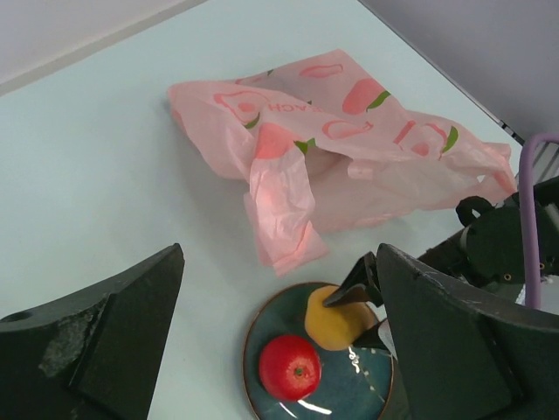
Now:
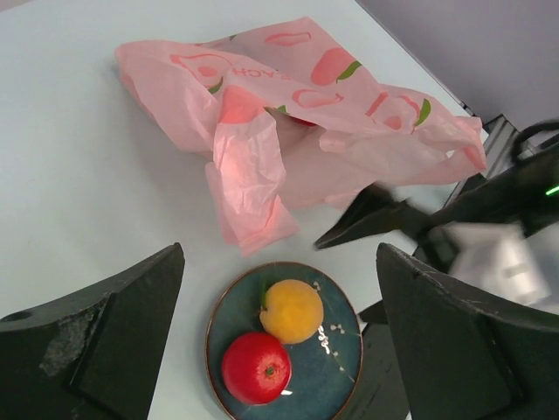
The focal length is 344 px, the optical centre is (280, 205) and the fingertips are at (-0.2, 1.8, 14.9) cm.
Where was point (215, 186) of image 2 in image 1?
[251, 214]
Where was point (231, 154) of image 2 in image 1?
[264, 186]
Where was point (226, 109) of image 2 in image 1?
[261, 145]
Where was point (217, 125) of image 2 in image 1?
[252, 160]
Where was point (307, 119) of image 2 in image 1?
[334, 150]
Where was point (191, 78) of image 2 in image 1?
[231, 117]
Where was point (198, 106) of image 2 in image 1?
[237, 142]
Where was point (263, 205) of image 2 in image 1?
[295, 231]
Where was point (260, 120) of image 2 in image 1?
[290, 155]
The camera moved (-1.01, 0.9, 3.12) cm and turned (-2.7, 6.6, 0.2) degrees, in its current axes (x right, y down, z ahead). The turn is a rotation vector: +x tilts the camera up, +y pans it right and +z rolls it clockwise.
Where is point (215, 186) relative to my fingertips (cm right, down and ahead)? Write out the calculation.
Match in image 1: (251, 214)
Lens distortion: small
Without the rotation = (251, 214) rotated by (2.7, -6.6, -0.2) degrees = (211, 198)
Shift in y = 198 − 186 = 12 px
Pixels from centre = 198 − 205 = -7 px
Depth = (focal length × move down − pixels from centre × move ahead) ÷ shift = (344 × 0.9 − (-7) × 3.12) ÷ 12 = (309.6 − (-21.84)) ÷ 12 = 331.44 ÷ 12 = 27.6 cm
Right of the camera = (x − centre x) × depth ÷ focal length = (215 − 280) × 27.6 ÷ 344 = -5.2 cm
Down from the camera = (y − centre y) × depth ÷ focal length = (186 − 205) × 27.6 ÷ 344 = -1.5 cm
Offset = (right, down, depth) − fingertips = (-5.2, -1.5, 27.6) − (-0.2, 1.8, 14.9) = (-5.0, -3.3, 12.7) cm
Between the fingers? no
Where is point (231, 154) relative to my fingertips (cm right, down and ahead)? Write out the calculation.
Match in image 1: (264, 186)
Lens distortion: small
Without the rotation = (264, 186) rotated by (2.7, -6.6, -0.2) degrees = (224, 169)
Shift in y = 169 − 154 = 15 px
Pixels from centre = 169 − 205 = -36 px
Depth = (focal length × move down − pixels from centre × move ahead) ÷ shift = (344 × 0.9 − (-36) × 3.12) ÷ 15 = (309.6 − (-112.32)) ÷ 15 = 421.92 ÷ 15 = 28.1 cm
Right of the camera = (x − centre x) × depth ÷ focal length = (231 − 280) × 28.1 ÷ 344 = -4.0 cm
Down from the camera = (y − centre y) × depth ÷ focal length = (154 − 205) × 28.1 ÷ 344 = -4.2 cm
Offset = (right, down, depth) − fingertips = (-4.0, -4.2, 28.1) − (-0.2, 1.8, 14.9) = (-3.8, -6.0, 13.2) cm
Between the fingers? no
